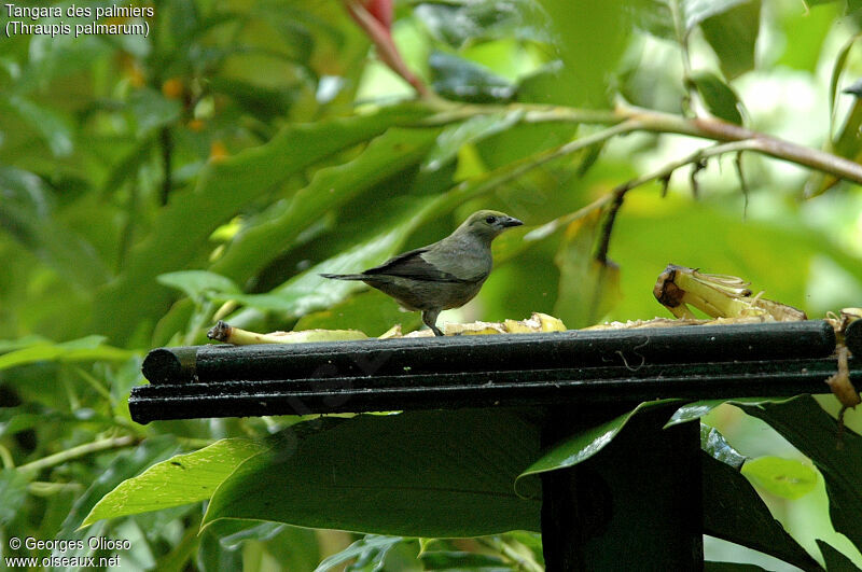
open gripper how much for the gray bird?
Around 5.9 centimeters.
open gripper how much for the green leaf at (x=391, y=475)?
Around 10.1 centimeters.
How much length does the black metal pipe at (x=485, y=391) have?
Around 52.6 centimeters.
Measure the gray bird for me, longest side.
Around 18.0 centimeters.
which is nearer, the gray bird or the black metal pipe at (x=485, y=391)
The black metal pipe.
